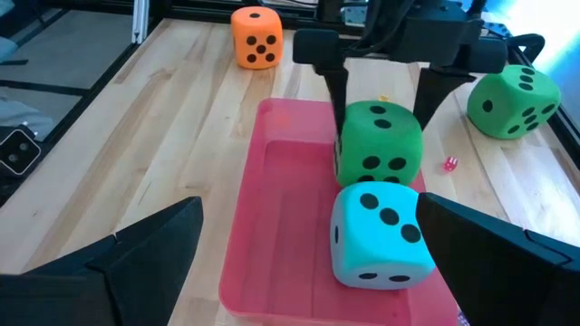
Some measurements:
What distance lies between the tiny red die @ (450, 163) and the tips of the gripper?
Answer:
0.351 metres
